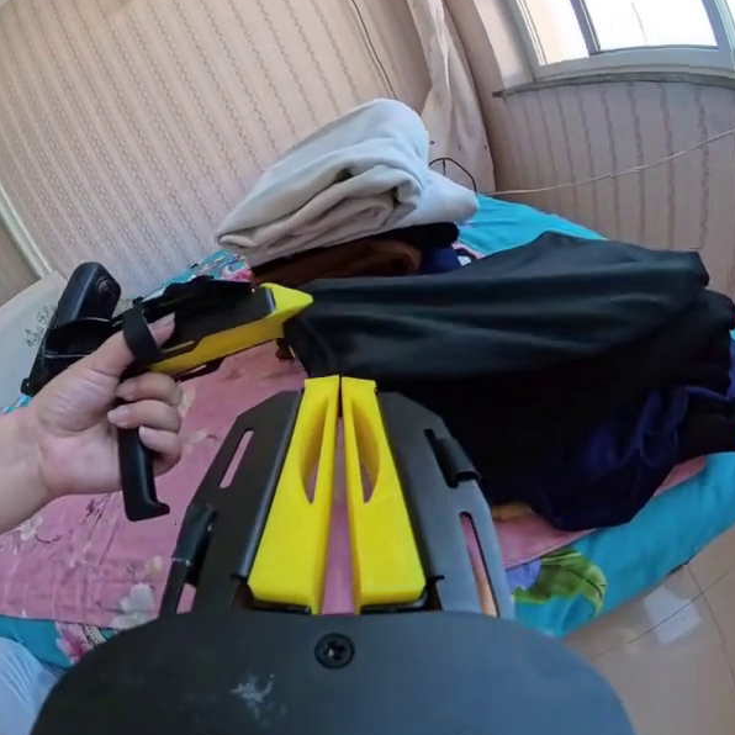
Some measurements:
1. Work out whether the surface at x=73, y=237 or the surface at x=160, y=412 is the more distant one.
the surface at x=73, y=237
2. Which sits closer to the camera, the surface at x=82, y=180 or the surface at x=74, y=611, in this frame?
the surface at x=74, y=611
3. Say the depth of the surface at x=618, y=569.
9.6 inches
